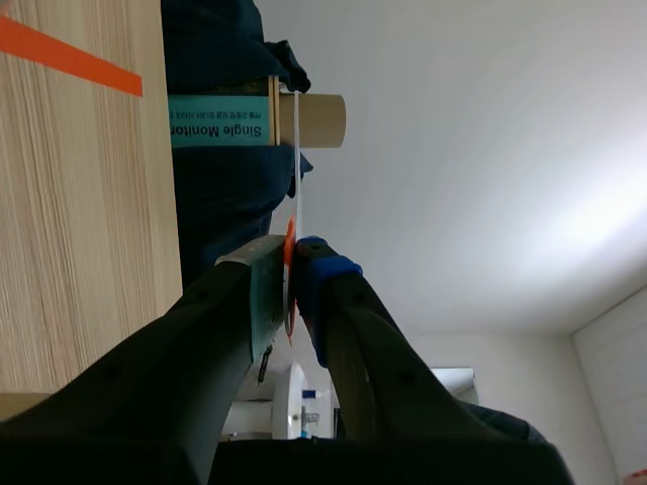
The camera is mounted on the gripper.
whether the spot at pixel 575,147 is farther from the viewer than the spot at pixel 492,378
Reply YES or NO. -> NO
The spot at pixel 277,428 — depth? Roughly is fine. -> roughly 198 cm
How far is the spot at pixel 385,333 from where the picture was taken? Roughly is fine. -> roughly 8 cm
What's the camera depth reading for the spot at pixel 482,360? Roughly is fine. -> roughly 236 cm
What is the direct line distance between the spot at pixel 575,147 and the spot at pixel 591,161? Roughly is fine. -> roughly 10 cm
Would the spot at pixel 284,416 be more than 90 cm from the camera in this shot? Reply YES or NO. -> YES
